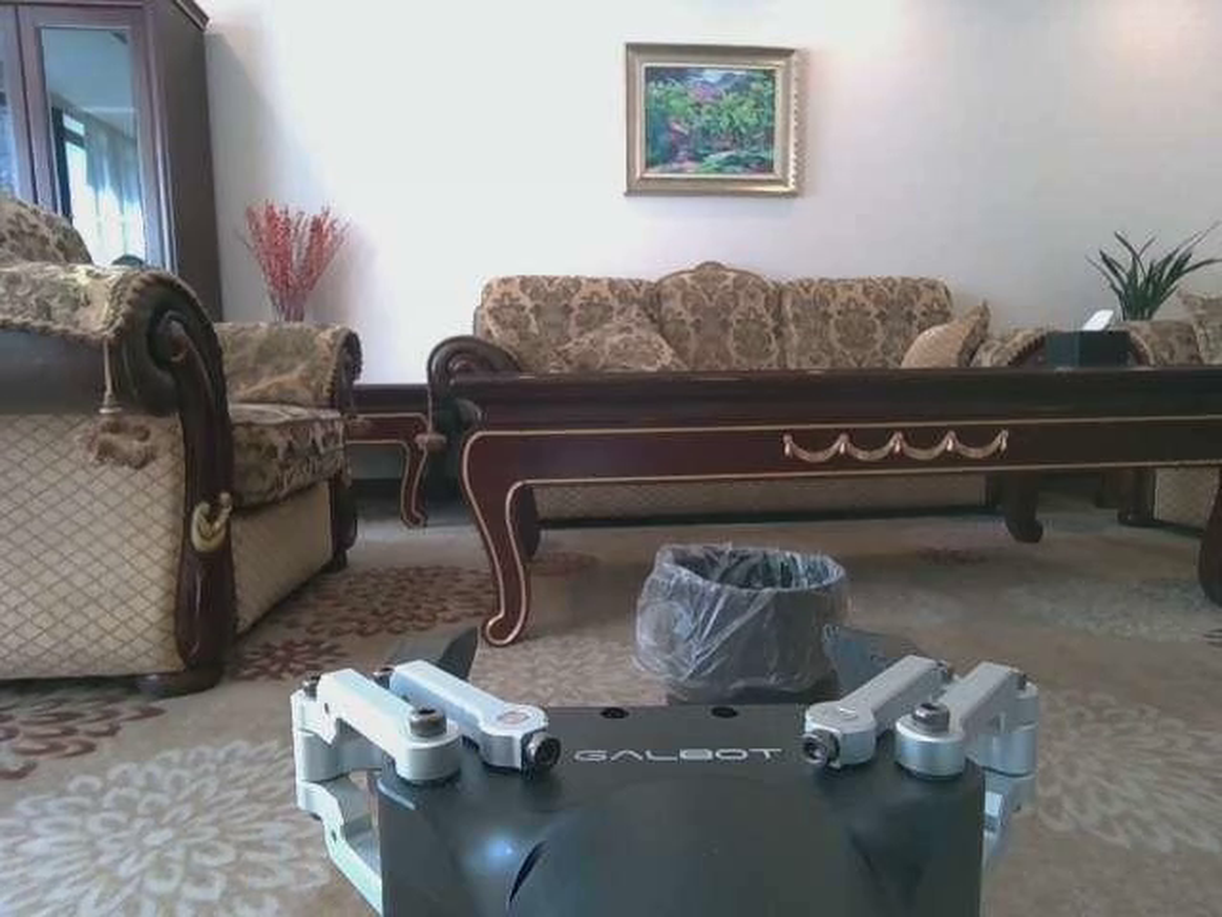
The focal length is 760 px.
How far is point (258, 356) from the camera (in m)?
1.92
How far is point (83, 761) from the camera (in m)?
1.00
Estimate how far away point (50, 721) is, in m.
1.12
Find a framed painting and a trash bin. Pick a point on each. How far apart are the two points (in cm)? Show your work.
Framed painting: pixel (711, 106), depth ≈ 337.5 cm
Trash bin: pixel (732, 619), depth ≈ 82.7 cm
Gap in the image plane ≈ 182.7 cm
Depth gap = 337.5 − 82.7 = 254.8 cm
Distance = √(gap in the image plane² + depth gap²) = √(182.7² + 254.8²) = 313.5 cm
